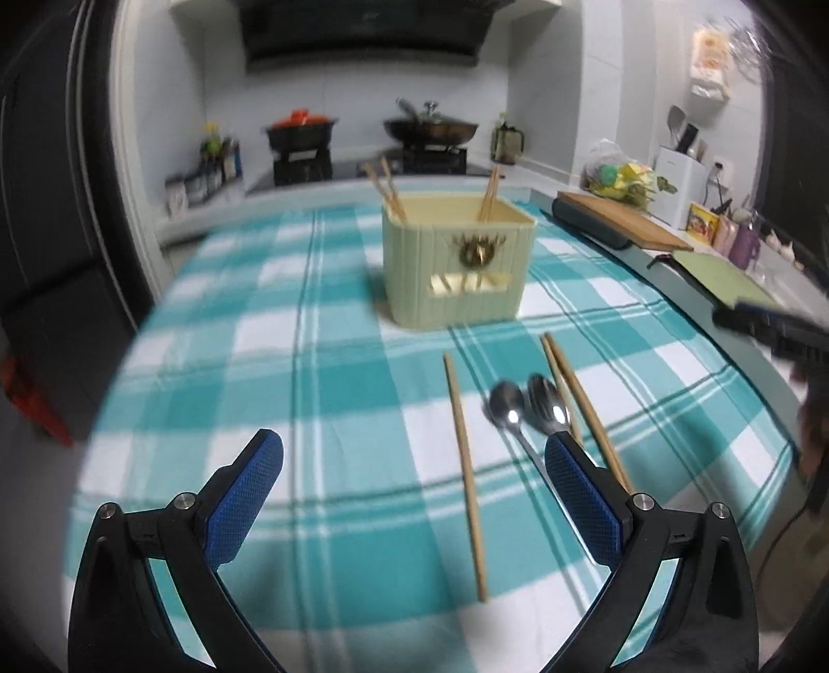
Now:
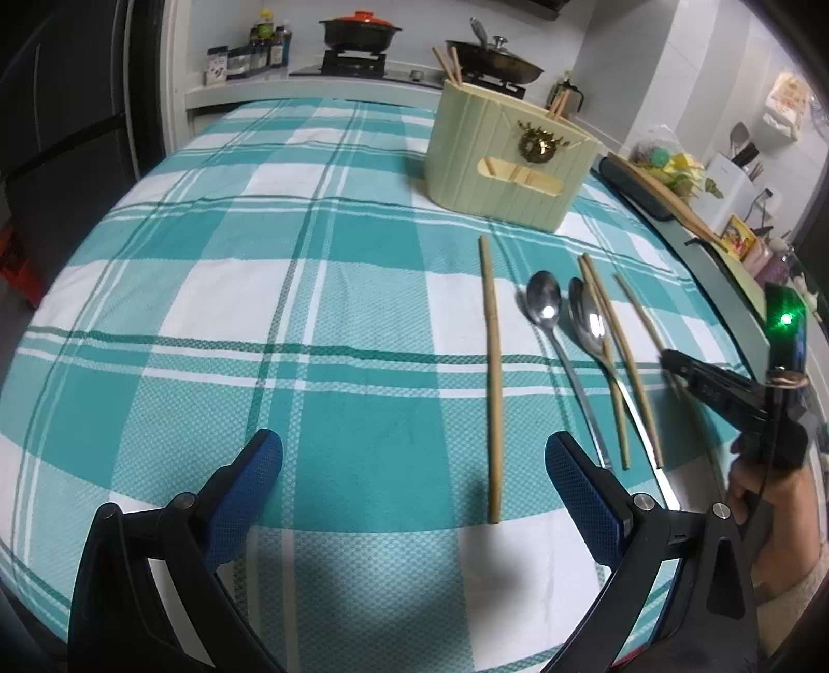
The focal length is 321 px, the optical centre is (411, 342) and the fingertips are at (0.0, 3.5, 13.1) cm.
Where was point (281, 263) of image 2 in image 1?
[283, 426]
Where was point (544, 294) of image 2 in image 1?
[506, 403]
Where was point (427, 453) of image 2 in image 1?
[426, 562]
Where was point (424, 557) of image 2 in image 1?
[436, 634]
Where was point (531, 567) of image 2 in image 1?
[521, 627]
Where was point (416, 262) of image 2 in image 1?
[392, 398]
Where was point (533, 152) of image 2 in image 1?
[474, 260]
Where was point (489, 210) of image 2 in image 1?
[450, 319]
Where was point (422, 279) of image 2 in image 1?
[400, 417]
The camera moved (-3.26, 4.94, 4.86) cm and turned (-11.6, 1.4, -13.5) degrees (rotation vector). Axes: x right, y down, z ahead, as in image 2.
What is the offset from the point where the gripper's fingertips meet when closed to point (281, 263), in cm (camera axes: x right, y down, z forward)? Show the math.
Match in image 1: (283, 426)
Lens distortion: too large to triangulate
Estimated depth ≈ 21.0 cm
Right of the camera ≈ -9.3 cm
Down from the camera ≈ -5.7 cm
From the fingertips = (right, down, depth) - fingertips = (-9.3, -5.7, 21.0) - (0.0, 3.5, 13.1) = (-9.3, -9.2, 7.9) cm
Between the fingers? no
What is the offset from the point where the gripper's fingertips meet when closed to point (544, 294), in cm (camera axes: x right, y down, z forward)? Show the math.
Match in image 1: (506, 403)
Lens distortion: too large to triangulate
Estimated depth ≈ 21.8 cm
Right of the camera ≈ 9.7 cm
Down from the camera ≈ -3.5 cm
From the fingertips = (right, down, depth) - fingertips = (9.7, -3.5, 21.8) - (0.0, 3.5, 13.1) = (9.7, -7.0, 8.7) cm
Between the fingers? no
